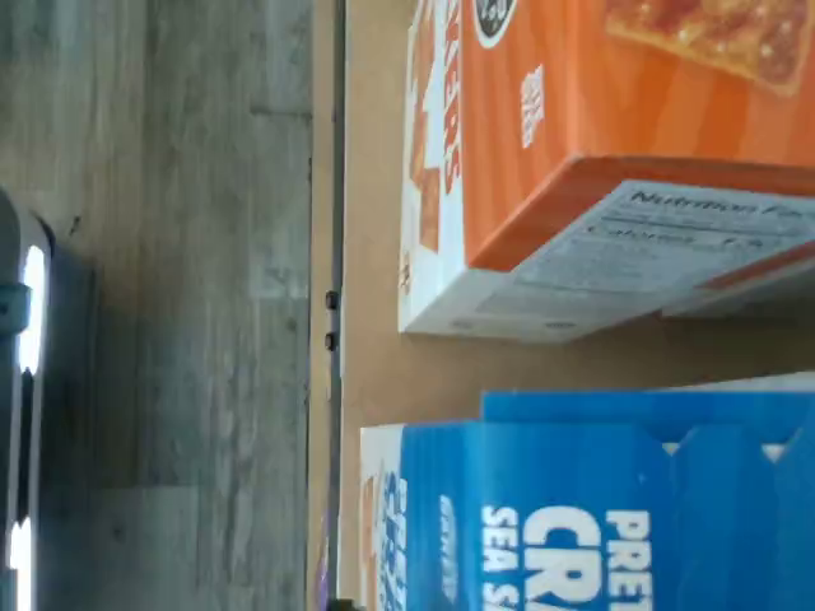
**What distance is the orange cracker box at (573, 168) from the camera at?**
Approximately 125 millimetres

